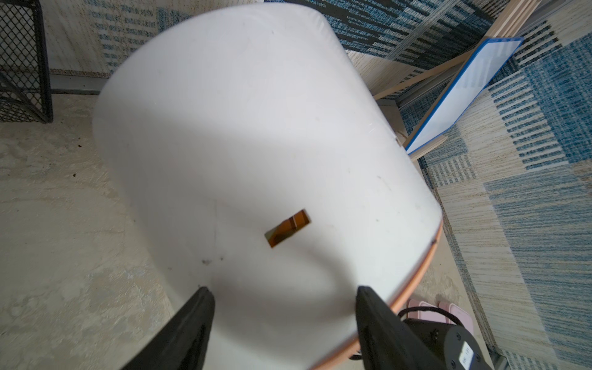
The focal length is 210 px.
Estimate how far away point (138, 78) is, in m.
0.11
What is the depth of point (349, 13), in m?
0.33
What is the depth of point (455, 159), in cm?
59.8
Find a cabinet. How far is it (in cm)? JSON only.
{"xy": [240, 128], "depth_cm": 10.3}
